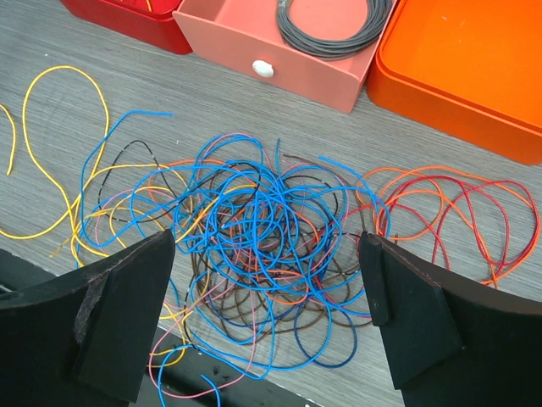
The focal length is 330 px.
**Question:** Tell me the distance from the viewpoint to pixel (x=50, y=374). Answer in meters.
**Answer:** 0.070

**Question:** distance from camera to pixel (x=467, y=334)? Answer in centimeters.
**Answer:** 7.0

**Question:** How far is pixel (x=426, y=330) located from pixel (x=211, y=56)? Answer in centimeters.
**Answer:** 33.7

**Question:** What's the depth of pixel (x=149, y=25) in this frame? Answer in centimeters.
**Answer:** 32.8

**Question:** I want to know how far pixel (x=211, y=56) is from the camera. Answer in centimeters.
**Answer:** 34.7

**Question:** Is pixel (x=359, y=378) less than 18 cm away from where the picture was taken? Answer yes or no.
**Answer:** No

